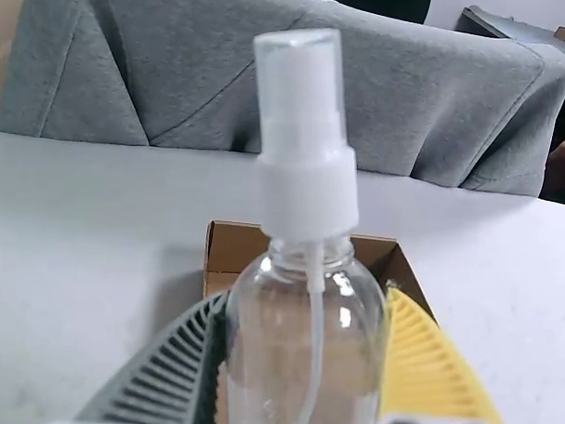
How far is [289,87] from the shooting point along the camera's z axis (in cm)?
7.6

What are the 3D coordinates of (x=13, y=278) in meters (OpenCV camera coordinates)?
(-0.190, 0.047, 0.298)

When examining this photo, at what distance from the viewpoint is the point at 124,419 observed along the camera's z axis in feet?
0.247

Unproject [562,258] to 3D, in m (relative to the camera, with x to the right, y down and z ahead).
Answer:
(0.279, 0.047, 0.417)

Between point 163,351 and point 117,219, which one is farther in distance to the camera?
point 117,219

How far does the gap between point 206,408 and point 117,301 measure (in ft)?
0.771

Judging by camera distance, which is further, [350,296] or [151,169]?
[151,169]

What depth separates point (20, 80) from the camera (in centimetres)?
39.2

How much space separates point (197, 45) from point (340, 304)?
0.345 meters

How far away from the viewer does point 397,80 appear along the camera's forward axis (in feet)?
1.283

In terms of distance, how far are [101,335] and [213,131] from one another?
243mm

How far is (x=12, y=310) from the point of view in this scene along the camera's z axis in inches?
10.96

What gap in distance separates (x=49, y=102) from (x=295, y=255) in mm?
406

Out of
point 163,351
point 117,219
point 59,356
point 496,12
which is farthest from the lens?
point 496,12

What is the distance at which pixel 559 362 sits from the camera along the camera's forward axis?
31.5cm

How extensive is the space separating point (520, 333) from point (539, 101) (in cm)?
22.0

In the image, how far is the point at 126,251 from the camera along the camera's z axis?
0.335 meters

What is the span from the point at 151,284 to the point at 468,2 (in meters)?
2.135

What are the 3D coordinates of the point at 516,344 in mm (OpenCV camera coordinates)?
(180, 102, 322)

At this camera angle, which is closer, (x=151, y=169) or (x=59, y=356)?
(x=59, y=356)

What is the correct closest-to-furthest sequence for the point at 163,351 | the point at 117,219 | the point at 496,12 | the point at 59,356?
1. the point at 163,351
2. the point at 59,356
3. the point at 117,219
4. the point at 496,12

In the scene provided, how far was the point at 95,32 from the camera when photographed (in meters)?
0.370

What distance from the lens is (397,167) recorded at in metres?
0.468
